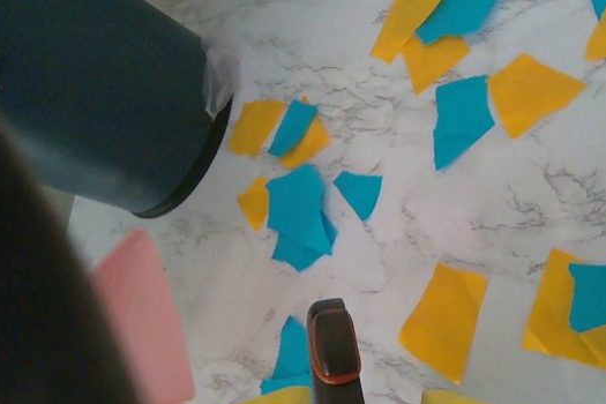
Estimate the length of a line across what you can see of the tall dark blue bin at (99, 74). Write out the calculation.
Physical size ≈ 19.0 cm
Edge pixels: (33, 165), (141, 0)
Size in the image = √((141 - 33)² + (165 - 0)²) = 197 px
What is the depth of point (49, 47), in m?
0.36
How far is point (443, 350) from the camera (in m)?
0.29
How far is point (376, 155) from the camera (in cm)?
36.0
